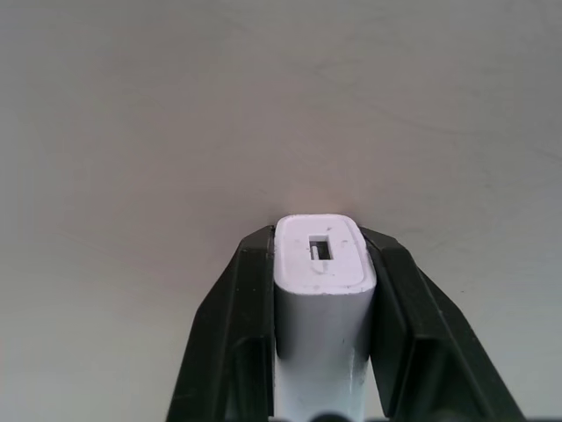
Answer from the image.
So how much further back is the spot at pixel <370, 195> than the spot at pixel <205, 316>, then? Reply in plain English. Behind the spot at pixel <205, 316>, at a greater camera distance, sits the spot at pixel <370, 195>, by 2.6 cm.
Need depth of the white charger at <321, 290> from the camera. Reply in plain English. The camera depth at the white charger at <321, 290> is 7.3 cm.
is the camera less than 20 cm away from the spot at pixel <337, 211>
(yes/no) Yes
Quick one: depth of the spot at pixel <483, 171>? Reply in plain English. The range from the camera to the spot at pixel <483, 171> is 9.0 cm.
Looking at this photo, what's the depth of the spot at pixel <336, 331>? Reply in plain English. The range from the camera to the spot at pixel <336, 331> is 7.7 cm.
